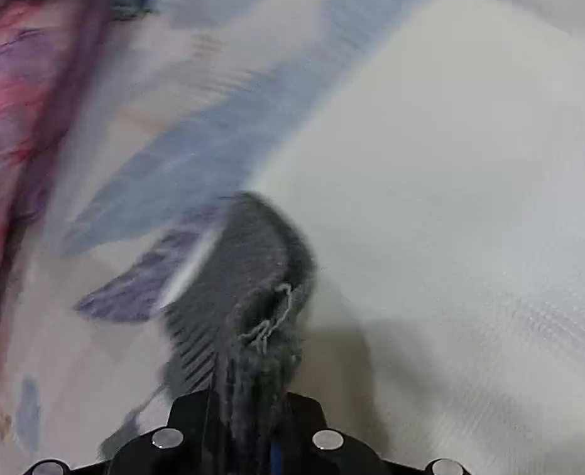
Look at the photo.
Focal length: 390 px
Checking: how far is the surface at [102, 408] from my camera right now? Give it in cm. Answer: 25.3
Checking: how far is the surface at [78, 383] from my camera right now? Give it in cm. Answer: 27.0
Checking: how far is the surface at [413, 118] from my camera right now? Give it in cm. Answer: 14.9
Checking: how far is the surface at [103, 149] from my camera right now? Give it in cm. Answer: 33.6
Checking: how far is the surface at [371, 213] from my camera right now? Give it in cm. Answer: 14.2
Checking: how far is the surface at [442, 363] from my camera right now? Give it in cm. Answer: 12.0
